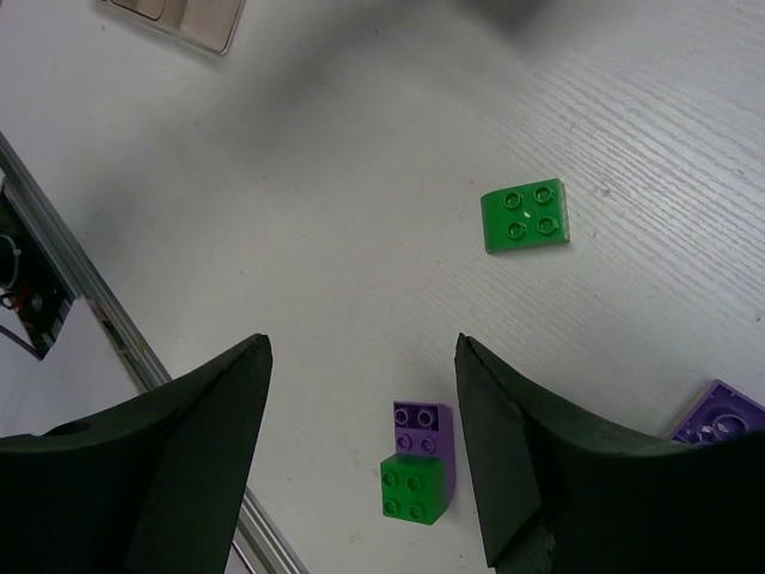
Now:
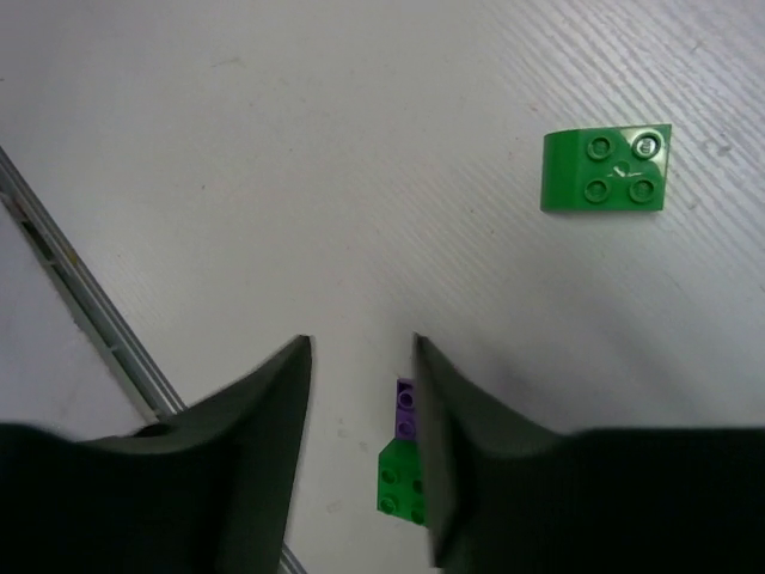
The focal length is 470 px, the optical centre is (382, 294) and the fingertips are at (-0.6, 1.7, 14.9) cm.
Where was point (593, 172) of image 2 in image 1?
[511, 217]
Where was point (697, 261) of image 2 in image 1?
[605, 275]
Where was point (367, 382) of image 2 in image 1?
[372, 411]
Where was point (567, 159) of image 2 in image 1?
[493, 212]
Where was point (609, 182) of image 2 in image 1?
[522, 223]
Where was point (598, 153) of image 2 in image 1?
[511, 204]
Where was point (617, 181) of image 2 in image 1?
[527, 221]
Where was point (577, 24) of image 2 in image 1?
[491, 123]
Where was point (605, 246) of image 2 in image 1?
[537, 274]
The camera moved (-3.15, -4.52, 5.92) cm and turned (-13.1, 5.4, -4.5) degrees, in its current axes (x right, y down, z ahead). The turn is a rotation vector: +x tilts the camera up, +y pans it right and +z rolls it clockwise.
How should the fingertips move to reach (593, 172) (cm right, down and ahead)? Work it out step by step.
Match in image 1: (511, 217)
Lens distortion: small
Corrected for the turn = (511, 217) rotated by (13.1, -5.4, 4.5) degrees = (481, 113)
Parallax in x = 481 − 593 = -112 px
Pixels from centre = 481 − 382 = 99 px
Depth = (focal length × move right − pixels from centre × move ahead) / parallax = (470 × (-3.15) − 99 × 5.92) / (-112) = (-1480.5 − 586.08) / (-112) = -2066.58 / (-112) = 18.5 cm
Right of the camera = (x − centre x) × depth / focal length = (593 − 382) × 18.5 / 470 = 8.3 cm
Down from the camera = (y − centre y) × depth / focal length = (172 − 294) × 18.5 / 470 = -4.8 cm
Offset = (right, down, depth) − fingertips = (8.3, -4.8, 18.5) − (-0.6, 1.7, 14.9) = (8.9, -6.5, 3.6) cm
Would the fingertips close on that exact spot? no
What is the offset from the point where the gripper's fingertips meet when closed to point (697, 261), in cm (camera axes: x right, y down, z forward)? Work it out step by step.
Match in image 1: (605, 275)
Lens distortion: small
Corrected for the turn = (605, 275) rotated by (13.1, -5.4, 4.5) degrees = (564, 183)
Parallax in x = 564 − 697 = -133 px
Pixels from centre = 564 − 382 = 182 px
Depth = (focal length × move right − pixels from centre × move ahead) / parallax = (470 × (-3.15) − 182 × 5.92) / (-133) = (-1480.5 − 1077.44) / (-133) = -2557.94 / (-133) = 19.2 cm
Right of the camera = (x − centre x) × depth / focal length = (697 − 382) × 19.2 / 470 = 12.9 cm
Down from the camera = (y − centre y) × depth / focal length = (261 − 294) × 19.2 / 470 = -1.3 cm
Offset = (right, down, depth) − fingertips = (12.9, -1.3, 19.2) − (-0.6, 1.7, 14.9) = (13.5, -3.0, 4.3) cm
Would the fingertips close on that exact spot? no
